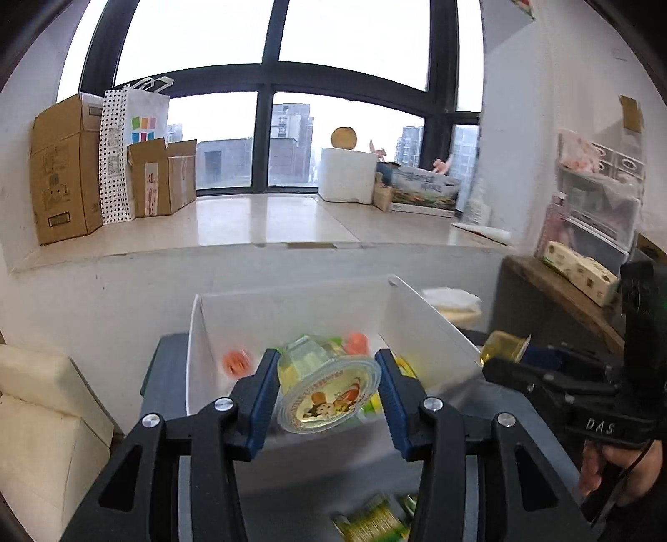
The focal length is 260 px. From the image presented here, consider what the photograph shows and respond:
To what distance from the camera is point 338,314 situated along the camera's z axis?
1.250 feet

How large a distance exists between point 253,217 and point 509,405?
2.139 ft

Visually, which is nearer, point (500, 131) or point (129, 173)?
point (129, 173)

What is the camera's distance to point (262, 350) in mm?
361

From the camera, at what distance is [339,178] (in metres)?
0.775

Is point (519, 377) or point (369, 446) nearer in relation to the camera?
point (519, 377)

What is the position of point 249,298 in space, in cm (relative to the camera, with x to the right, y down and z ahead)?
(-10.1, 1.3, 31.6)

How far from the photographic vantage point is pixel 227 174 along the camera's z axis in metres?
0.850

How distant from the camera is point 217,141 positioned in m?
0.774

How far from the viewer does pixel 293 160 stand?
35.32 inches

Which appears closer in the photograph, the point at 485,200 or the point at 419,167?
the point at 485,200

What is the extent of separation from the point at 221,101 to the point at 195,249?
70.2cm

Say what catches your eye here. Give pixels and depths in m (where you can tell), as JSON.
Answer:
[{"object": "jelly cup", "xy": [329, 386], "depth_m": 0.102}, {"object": "window ledge", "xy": [259, 221]}, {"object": "white box", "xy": [292, 309], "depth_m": 0.346}]

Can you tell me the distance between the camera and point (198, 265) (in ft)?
1.351

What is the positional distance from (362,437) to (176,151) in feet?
3.029

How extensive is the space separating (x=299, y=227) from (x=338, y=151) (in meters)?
0.371

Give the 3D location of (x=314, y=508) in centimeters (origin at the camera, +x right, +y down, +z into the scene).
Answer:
(-1.4, 22.1, 18.7)

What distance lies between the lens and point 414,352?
0.355m
